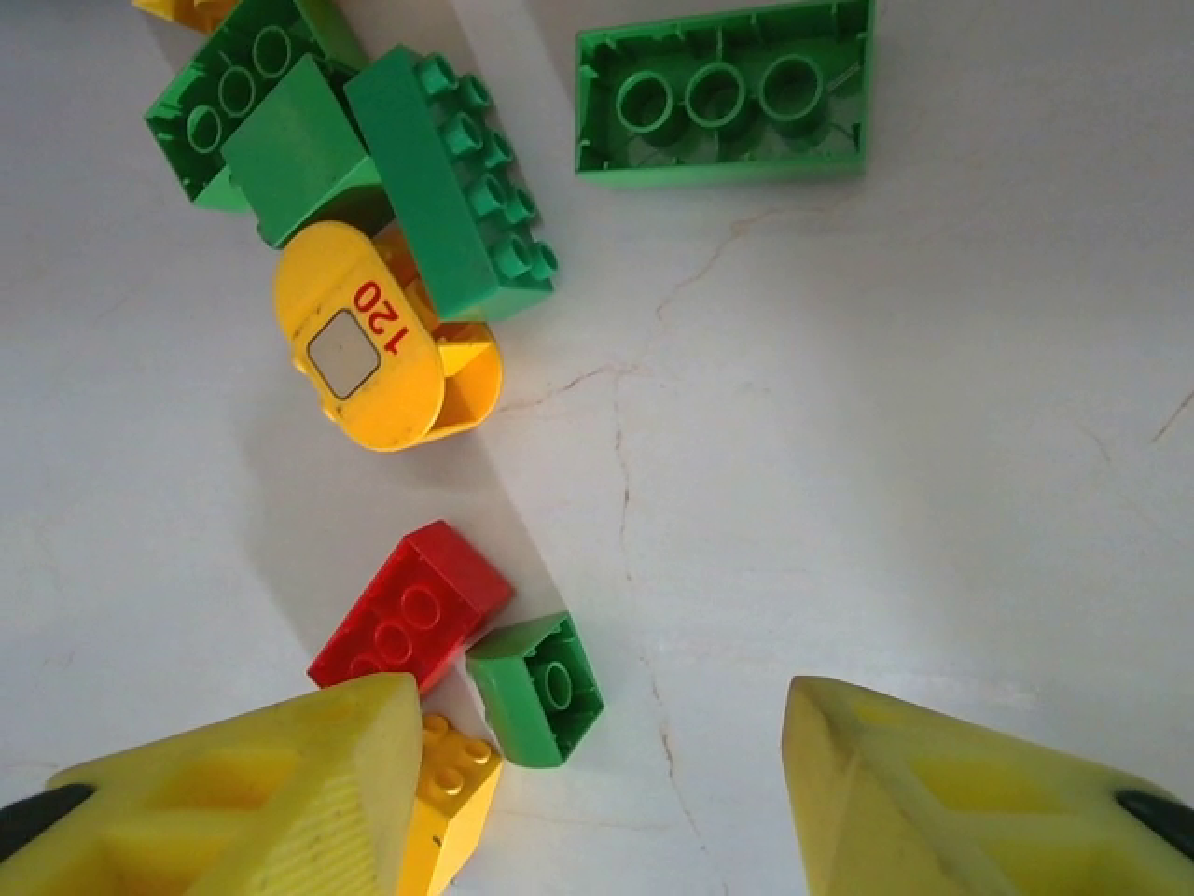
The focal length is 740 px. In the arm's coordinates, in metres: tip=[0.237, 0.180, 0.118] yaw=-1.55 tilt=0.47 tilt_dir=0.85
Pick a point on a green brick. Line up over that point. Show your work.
Green brick: pixel (743, 94)
Spot straight below the gripper: (745, 520)
Gap right in the image: about 0.001 m
Gap up in the image: about 0.098 m
Image right, in the arm's axes = (cos(yaw), sin(yaw)) = (cos(-1.55), sin(-1.55)) = (0.021, -1.000)
Image up, in the arm's axes = (-sin(yaw), cos(yaw)) = (1.000, 0.021)
Move = gap right * image right + gap up * image up = 0.001 * (0.021, -1.000) + 0.098 * (1.000, 0.021) = (0.098, 0.001) m
Goal = tip + move = (0.237, 0.180) + (0.098, 0.001) = (0.335, 0.181) m
Length of the move = sqrt(0.098^2 + 0.001^2) = 0.098 m
Lined up to begin with (within 0.02 m)? 0.098 >= 0.02, so no
